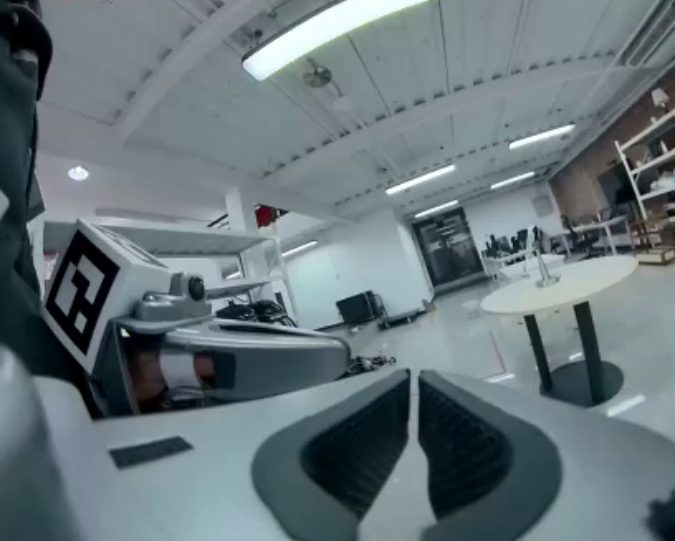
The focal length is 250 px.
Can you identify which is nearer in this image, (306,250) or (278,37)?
(278,37)

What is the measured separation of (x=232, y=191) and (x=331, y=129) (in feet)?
4.91

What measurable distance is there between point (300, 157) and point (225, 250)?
5.210 feet

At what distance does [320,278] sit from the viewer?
268.68 inches

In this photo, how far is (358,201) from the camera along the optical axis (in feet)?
17.95

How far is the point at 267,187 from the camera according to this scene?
3.73m

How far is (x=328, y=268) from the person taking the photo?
6.72m

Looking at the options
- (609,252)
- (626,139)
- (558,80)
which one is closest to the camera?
(558,80)

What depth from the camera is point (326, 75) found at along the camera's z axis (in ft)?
5.06

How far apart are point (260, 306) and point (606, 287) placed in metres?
2.72

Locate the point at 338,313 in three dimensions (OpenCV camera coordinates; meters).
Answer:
(0.003, 1.141, 6.738)

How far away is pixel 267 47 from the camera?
1279mm

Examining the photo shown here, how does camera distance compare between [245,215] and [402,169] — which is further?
[402,169]

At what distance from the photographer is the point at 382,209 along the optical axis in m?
6.07

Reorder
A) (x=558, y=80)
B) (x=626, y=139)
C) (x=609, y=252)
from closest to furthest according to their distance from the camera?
(x=558, y=80), (x=626, y=139), (x=609, y=252)

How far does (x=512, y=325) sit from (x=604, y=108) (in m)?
4.84

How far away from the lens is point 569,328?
1868 mm

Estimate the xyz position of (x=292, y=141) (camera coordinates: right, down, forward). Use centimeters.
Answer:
(-63.2, -157.5, 297.7)

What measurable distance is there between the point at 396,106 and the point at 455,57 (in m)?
0.93

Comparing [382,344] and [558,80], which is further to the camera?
[382,344]

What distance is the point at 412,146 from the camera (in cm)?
365.6

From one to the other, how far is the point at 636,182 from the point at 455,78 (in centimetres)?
354.9

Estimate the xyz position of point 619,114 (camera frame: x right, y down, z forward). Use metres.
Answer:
(4.857, -2.889, 2.079)
